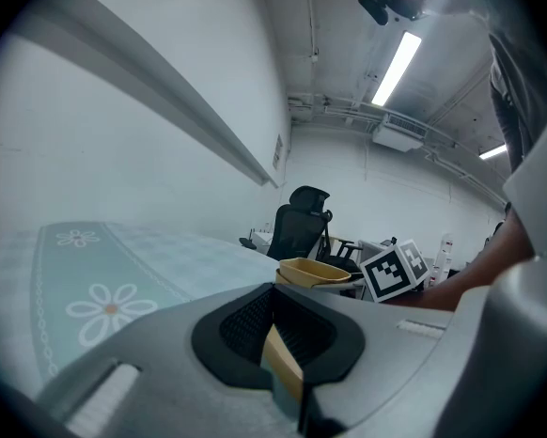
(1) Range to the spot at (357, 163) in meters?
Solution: 2.85
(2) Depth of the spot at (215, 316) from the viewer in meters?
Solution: 0.06
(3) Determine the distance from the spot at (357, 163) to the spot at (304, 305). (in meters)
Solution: 3.63
